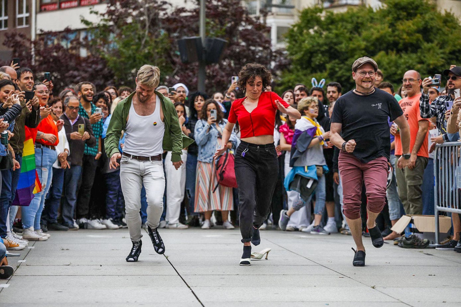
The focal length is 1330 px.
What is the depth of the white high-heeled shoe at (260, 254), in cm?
1477.4
